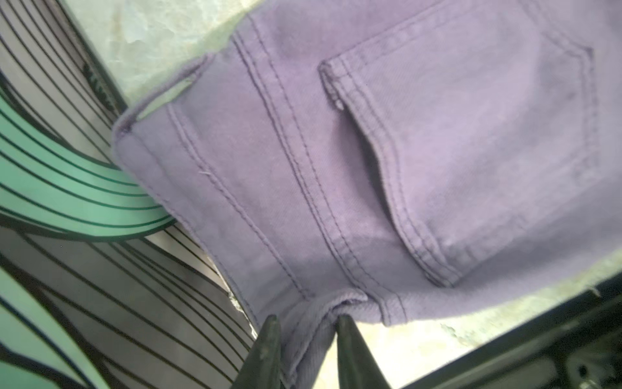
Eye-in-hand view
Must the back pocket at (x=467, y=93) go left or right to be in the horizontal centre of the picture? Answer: left
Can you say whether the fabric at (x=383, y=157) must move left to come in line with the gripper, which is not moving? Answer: yes
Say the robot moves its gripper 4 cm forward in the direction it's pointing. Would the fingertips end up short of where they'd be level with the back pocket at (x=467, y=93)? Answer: yes
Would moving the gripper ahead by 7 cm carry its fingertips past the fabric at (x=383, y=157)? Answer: yes
